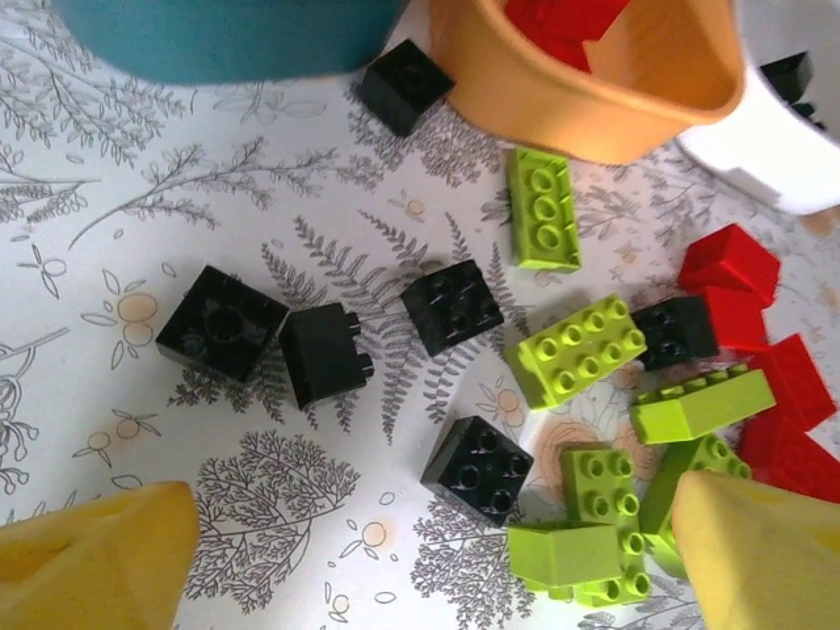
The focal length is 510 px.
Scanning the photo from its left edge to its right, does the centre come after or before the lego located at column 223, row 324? After
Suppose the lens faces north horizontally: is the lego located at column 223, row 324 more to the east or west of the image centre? West
